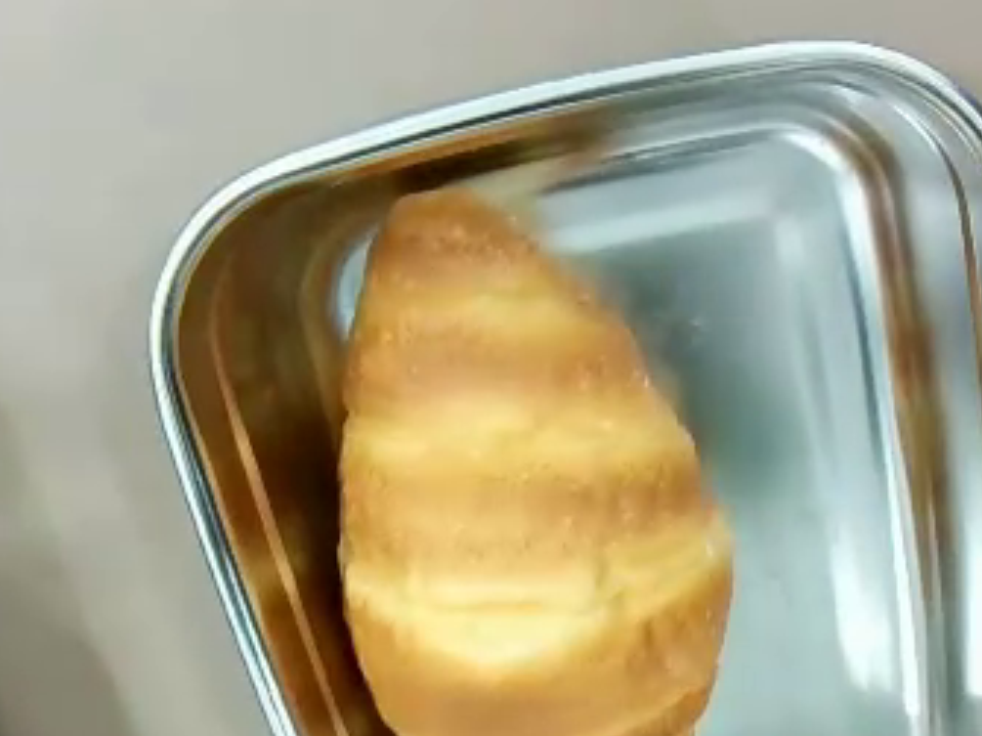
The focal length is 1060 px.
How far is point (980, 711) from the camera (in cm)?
19.3
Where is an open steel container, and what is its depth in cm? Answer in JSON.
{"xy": [921, 476], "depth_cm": 19.8}
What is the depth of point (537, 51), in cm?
18.1
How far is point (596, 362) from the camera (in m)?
0.168
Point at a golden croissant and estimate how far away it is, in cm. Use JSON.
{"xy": [532, 582], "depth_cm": 16.3}
